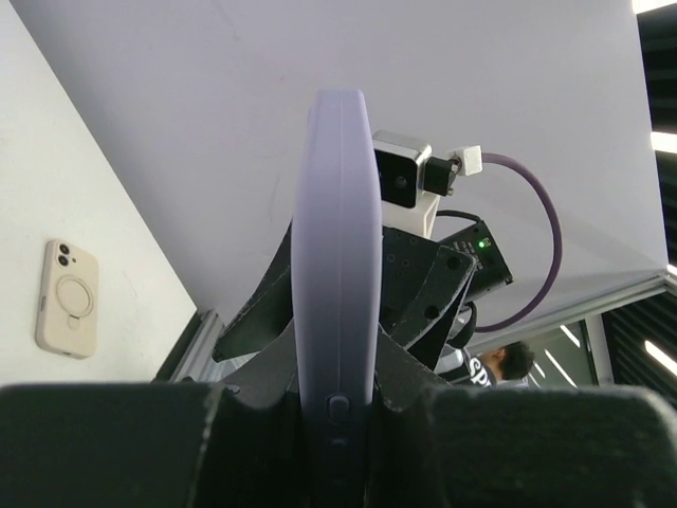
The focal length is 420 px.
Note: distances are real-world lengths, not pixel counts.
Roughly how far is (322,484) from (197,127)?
76.3 centimetres

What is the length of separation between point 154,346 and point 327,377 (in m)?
0.660

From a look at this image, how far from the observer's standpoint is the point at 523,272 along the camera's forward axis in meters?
0.858

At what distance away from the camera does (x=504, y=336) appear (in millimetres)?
907

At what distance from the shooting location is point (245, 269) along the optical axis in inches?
33.64

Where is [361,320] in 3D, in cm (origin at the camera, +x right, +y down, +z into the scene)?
(0.3, 1.0, 6.9)

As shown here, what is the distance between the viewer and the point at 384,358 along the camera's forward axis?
0.094 meters

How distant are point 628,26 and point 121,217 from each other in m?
0.906

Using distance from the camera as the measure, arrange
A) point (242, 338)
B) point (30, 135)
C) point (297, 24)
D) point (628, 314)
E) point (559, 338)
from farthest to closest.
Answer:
point (559, 338) → point (628, 314) → point (297, 24) → point (30, 135) → point (242, 338)

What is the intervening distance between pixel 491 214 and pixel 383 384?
0.787 m

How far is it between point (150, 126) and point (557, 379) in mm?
4460

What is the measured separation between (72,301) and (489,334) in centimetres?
78.5

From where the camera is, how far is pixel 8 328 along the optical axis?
0.430 metres

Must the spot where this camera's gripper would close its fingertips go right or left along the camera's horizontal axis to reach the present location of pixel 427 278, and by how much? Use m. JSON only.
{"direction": "right", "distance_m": 0.053}

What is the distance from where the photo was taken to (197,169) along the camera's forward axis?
77.4cm

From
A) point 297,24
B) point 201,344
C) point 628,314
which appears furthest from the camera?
point 628,314

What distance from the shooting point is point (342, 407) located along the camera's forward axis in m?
0.075

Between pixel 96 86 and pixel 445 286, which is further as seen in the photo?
pixel 96 86

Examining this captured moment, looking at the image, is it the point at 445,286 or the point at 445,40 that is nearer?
the point at 445,286

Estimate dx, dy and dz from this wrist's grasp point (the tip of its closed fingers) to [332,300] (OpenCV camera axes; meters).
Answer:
(0.000, -0.011, -0.083)

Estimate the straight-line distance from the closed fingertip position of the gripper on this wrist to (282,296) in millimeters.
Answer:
104

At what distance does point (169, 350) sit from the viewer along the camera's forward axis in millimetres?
687

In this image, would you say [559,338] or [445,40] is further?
[559,338]

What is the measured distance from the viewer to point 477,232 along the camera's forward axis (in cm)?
32.8

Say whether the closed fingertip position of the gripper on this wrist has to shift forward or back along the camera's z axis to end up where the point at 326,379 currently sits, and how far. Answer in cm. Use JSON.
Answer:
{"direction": "back", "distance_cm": 7.6}

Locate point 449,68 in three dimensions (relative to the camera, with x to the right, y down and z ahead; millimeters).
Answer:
(185, -330, 708)

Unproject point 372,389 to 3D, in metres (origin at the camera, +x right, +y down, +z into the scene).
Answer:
(0.006, 0.024, 0.077)
